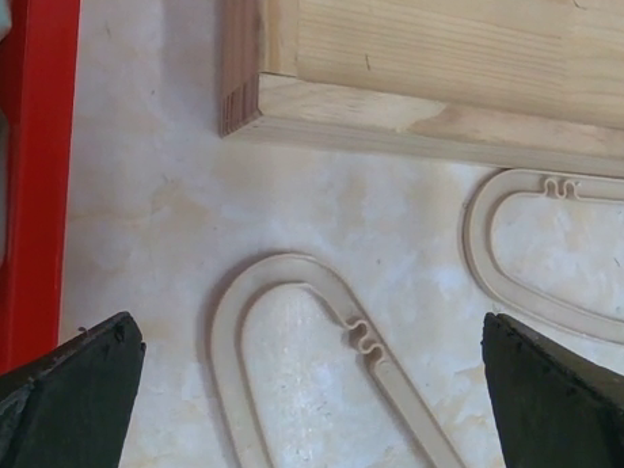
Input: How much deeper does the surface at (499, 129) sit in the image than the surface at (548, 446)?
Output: The gap is 16.3 centimetres.
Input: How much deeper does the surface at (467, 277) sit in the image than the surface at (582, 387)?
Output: The gap is 23.1 centimetres.
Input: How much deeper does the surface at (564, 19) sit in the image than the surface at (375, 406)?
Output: The gap is 5.7 centimetres.
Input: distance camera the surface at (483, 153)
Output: 29.6 centimetres from the camera.
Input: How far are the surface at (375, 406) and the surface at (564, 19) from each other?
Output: The distance is about 25.5 centimetres.
